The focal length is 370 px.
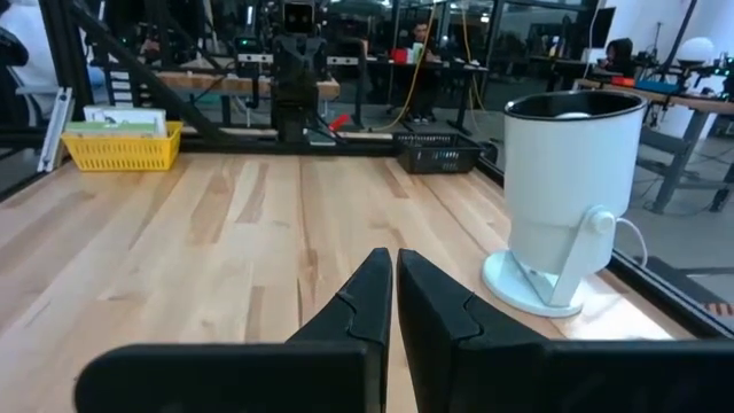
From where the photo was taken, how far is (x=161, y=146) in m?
0.58

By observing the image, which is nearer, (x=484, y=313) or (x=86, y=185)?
(x=484, y=313)

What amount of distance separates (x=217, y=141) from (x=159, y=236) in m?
0.32

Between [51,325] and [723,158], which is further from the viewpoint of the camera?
[723,158]

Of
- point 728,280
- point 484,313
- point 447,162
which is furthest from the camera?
point 728,280

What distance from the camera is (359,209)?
0.53 m

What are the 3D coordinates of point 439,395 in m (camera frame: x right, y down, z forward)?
(0.014, 0.036, 0.070)

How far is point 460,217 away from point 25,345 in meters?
0.47

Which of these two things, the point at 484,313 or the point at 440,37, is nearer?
the point at 484,313

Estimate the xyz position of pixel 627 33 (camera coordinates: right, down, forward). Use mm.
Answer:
(2656, -1723, 3736)

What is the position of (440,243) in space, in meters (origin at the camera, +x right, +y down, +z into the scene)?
(0.093, 0.048, 0.461)

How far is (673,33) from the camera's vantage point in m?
3.50

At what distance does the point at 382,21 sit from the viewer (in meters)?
4.22

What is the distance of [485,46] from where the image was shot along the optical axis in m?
4.61

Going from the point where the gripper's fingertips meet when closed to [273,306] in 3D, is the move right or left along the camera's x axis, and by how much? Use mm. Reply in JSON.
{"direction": "left", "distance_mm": 92}

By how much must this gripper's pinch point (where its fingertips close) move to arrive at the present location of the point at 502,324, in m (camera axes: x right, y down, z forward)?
(0.013, 0.002, -0.044)

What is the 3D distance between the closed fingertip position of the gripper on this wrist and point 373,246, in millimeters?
334

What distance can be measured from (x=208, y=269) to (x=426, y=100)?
4501mm

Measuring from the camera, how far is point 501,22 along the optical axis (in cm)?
453.2

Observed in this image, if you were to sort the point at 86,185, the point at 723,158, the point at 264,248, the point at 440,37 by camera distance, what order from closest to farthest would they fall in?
the point at 264,248
the point at 86,185
the point at 723,158
the point at 440,37

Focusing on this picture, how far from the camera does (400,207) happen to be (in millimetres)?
551

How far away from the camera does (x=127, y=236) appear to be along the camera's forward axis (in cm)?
41.5

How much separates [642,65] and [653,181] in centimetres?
108.9

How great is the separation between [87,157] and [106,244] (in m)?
0.24

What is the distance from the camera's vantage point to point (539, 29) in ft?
14.64

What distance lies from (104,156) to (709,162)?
413.6cm

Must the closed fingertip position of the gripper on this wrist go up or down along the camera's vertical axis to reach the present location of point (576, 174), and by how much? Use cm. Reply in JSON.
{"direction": "up", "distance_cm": 4.1}
